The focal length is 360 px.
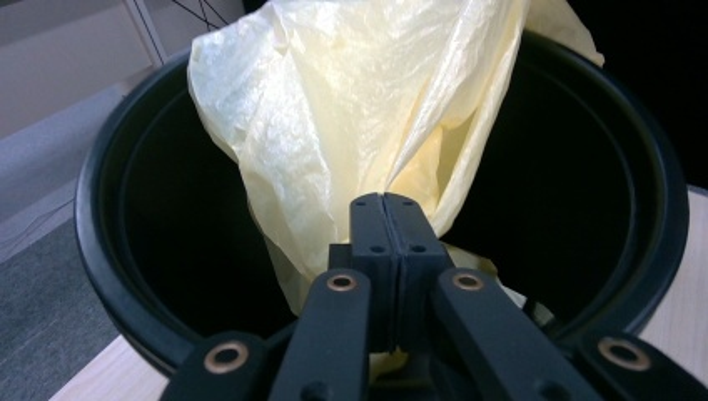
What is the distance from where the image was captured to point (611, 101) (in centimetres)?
17.5

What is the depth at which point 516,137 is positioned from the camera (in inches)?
9.30

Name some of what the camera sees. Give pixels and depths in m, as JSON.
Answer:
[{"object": "bag", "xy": [351, 107], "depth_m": 0.178}]

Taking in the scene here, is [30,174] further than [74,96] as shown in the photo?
Yes

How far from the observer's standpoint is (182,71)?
204 millimetres

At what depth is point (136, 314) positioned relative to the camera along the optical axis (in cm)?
10.9

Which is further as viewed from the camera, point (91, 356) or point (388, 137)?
point (91, 356)

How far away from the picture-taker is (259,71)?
0.639 ft

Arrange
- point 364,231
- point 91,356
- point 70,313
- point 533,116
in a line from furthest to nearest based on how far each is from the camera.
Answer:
1. point 70,313
2. point 91,356
3. point 533,116
4. point 364,231

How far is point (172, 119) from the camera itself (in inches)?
7.84

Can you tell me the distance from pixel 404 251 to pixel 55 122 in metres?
2.25

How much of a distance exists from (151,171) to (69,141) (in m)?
1.91

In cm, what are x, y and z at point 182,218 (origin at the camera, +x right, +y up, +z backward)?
(-9.6, -1.0, -20.3)

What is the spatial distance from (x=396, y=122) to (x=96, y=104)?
218.8cm

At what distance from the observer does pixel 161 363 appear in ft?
0.27

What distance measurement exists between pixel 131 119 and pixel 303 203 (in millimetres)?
96

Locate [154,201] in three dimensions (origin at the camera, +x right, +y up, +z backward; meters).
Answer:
(-0.101, 0.000, -0.183)

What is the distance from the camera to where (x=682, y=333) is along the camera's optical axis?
1.195 feet
